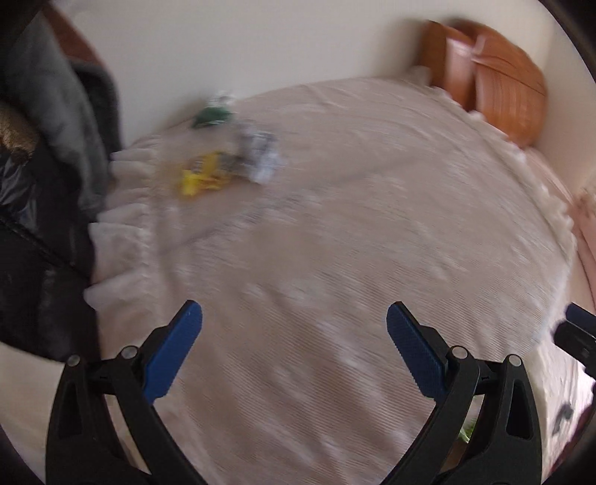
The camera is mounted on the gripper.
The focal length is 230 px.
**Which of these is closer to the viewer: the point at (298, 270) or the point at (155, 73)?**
point at (298, 270)

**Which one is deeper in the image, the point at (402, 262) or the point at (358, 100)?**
point at (358, 100)

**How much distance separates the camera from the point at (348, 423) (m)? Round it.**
0.13

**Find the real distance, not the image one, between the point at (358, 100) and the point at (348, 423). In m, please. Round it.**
0.46

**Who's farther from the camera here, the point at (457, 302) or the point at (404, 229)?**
point at (404, 229)

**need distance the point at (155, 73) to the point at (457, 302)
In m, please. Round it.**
0.55

